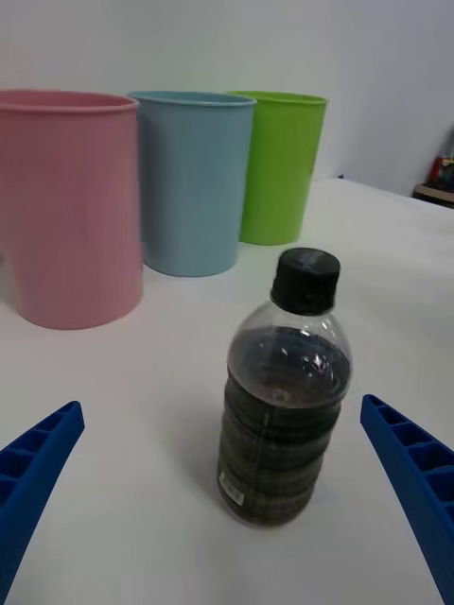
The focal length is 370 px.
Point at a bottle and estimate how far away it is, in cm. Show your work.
Pixel: (284, 406)
Endpoints: (226, 381), (346, 392)
Span in the image = sqrt((346 - 226)^2 + (392 - 381)^2) = 121 px
Physical span ≈ 6.5 cm
Distance = focal length * physical span / span in the image = 370 * 6.5 / 121 = 19.9 cm
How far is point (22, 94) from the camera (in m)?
0.400
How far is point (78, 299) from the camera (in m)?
0.403
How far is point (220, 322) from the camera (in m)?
0.448
